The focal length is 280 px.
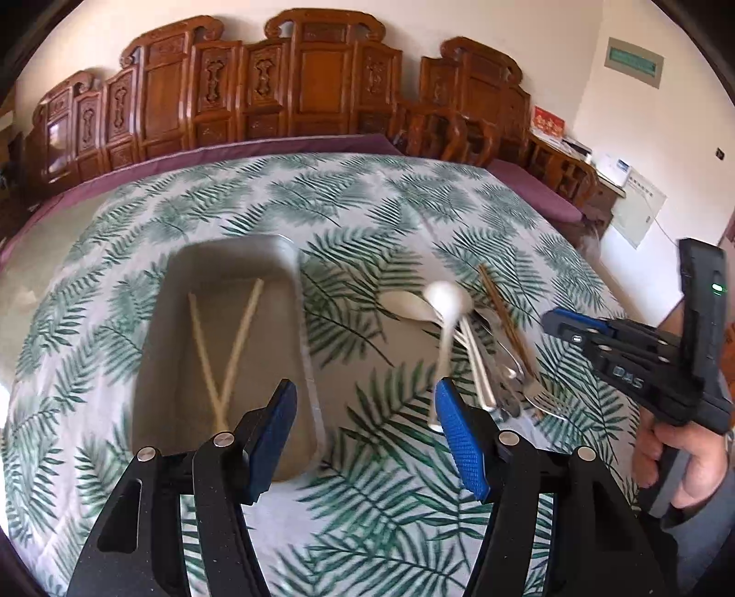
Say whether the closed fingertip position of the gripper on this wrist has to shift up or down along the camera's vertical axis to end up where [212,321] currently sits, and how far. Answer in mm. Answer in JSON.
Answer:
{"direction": "up", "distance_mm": 27}

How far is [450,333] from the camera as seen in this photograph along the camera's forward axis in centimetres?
25.2

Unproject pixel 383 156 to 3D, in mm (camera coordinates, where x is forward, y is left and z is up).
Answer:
(588, -39, 365)

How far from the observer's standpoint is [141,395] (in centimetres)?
13.4

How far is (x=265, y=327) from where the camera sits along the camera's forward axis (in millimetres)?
238

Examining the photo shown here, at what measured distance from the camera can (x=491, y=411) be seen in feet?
0.704

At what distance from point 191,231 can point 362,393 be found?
0.313 meters

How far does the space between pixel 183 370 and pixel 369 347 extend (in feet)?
0.535

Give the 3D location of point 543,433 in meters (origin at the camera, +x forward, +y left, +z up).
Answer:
(0.203, -0.161, -0.110)

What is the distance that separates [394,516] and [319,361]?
0.443ft

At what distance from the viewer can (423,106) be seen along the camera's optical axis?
78.0cm

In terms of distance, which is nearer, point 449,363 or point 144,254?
point 449,363

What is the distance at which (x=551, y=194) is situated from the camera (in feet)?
3.230

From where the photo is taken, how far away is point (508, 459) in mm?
66

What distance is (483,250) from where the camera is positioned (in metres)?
0.378

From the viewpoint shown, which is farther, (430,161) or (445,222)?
(430,161)

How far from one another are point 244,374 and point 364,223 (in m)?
0.255

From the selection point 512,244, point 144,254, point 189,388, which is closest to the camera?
point 189,388

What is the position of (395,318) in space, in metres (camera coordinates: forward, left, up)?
(0.270, -0.028, -0.005)

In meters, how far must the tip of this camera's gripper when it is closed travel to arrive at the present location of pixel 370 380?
0.094

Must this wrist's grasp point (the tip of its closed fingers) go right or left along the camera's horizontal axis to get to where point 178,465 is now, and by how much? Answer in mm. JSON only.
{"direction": "left", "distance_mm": 57}

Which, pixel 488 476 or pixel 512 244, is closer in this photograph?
pixel 488 476

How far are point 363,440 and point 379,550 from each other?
8.4 cm

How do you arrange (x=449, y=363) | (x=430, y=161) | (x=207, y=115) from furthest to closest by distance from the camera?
(x=207, y=115)
(x=430, y=161)
(x=449, y=363)

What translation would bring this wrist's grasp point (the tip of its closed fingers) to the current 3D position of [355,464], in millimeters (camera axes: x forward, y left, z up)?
(46, 8, -71)

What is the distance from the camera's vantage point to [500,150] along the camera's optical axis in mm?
1221

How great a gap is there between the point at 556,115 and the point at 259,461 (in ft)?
6.758
